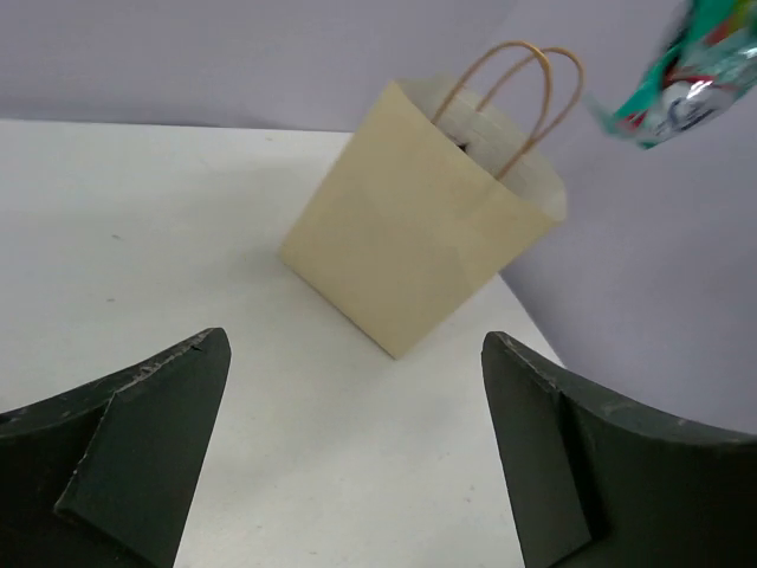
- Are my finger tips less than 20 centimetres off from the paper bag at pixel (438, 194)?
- No
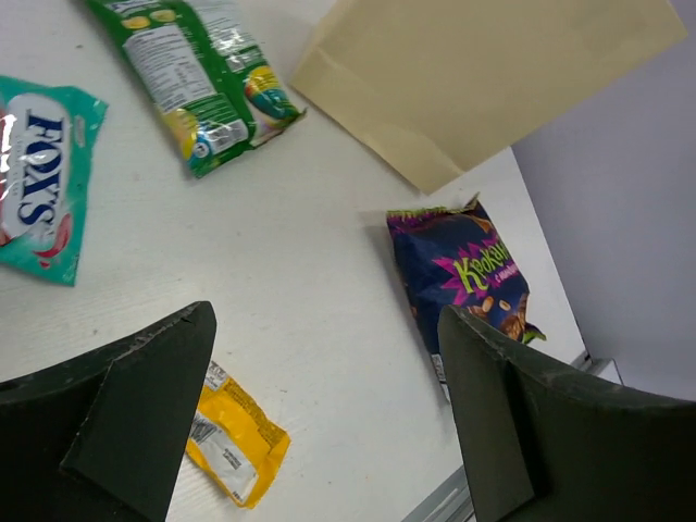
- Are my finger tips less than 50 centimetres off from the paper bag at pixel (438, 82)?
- Yes
